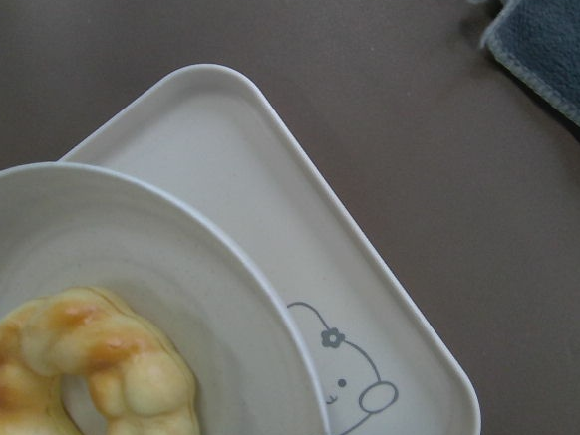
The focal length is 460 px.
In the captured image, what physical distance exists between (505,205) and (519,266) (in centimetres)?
2.8

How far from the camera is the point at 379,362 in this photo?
21.4 centimetres

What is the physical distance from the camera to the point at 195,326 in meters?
0.195

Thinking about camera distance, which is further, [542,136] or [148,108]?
[148,108]

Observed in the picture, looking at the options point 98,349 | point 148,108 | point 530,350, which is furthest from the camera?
point 148,108

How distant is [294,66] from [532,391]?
186 millimetres

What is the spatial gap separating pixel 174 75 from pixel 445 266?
15.9 cm

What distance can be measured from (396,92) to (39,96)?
18.6 cm

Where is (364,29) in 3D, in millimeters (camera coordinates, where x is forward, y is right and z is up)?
(221, 36, 91)

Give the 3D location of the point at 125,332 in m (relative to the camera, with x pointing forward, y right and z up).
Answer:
(0.181, -0.065, -0.045)

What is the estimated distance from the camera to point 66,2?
244mm

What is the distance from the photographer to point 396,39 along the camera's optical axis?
0.219 m

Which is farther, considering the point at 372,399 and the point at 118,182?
the point at 372,399

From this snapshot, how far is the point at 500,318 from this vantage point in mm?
208

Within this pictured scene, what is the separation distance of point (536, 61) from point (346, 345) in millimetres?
154

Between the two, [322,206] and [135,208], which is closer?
[135,208]

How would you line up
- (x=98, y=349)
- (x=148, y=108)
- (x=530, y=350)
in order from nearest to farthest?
(x=98, y=349) → (x=530, y=350) → (x=148, y=108)

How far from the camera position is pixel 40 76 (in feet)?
0.804

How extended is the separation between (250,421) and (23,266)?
12.5 centimetres

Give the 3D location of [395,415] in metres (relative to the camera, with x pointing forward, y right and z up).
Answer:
(0.212, 0.048, -0.091)

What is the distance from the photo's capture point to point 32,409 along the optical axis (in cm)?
19.5

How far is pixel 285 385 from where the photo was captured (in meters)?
0.182

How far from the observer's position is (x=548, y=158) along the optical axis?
0.207 meters
